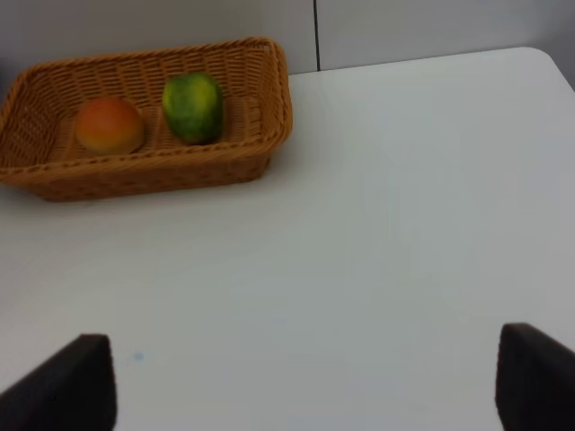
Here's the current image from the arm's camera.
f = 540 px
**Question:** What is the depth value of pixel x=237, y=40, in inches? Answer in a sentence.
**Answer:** The camera is separated from pixel x=237, y=40 by 24.1in.

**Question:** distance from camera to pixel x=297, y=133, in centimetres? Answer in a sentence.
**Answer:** The estimated depth of pixel x=297, y=133 from the camera is 60.4cm.

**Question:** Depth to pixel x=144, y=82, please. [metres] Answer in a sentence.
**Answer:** Pixel x=144, y=82 has a depth from the camera of 0.626m.

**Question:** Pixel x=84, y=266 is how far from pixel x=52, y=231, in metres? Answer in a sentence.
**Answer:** A straight line from pixel x=52, y=231 to pixel x=84, y=266 would be 0.064m long.

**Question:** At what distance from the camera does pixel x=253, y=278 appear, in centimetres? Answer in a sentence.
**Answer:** The z-distance from the camera to pixel x=253, y=278 is 46.7cm.

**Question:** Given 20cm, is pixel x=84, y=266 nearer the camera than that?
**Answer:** Nope.

